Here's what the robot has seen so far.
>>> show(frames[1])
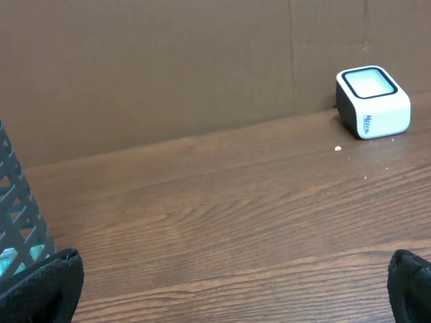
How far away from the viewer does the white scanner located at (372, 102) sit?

45.5 centimetres

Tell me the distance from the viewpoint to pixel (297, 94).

60.6 centimetres

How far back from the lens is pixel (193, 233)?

36.5 centimetres

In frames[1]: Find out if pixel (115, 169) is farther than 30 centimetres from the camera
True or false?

true

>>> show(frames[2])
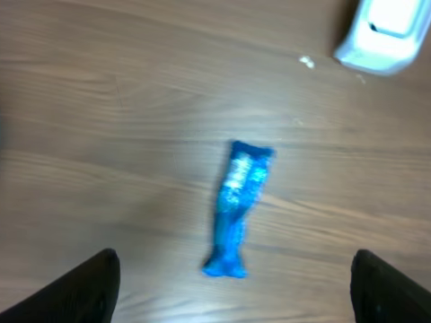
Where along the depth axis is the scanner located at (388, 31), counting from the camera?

36.8 centimetres

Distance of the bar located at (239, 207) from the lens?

38.4 centimetres

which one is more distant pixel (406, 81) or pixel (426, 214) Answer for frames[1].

pixel (406, 81)

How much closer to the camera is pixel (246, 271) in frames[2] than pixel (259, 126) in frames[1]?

19.0 centimetres

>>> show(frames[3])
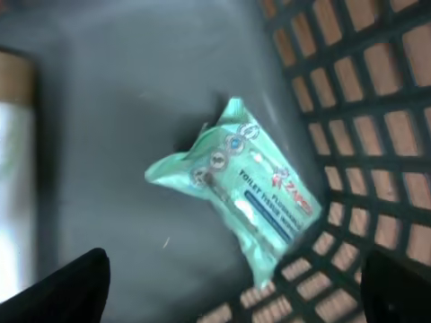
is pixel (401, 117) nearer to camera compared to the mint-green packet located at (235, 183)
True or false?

true

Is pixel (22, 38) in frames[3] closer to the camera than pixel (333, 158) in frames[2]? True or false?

true

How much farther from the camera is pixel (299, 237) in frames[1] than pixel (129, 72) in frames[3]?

12.1 centimetres

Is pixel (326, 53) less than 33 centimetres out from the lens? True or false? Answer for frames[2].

false

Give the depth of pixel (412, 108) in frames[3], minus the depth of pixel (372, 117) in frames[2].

-29.8 centimetres

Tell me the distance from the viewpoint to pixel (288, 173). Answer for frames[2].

42.3 centimetres

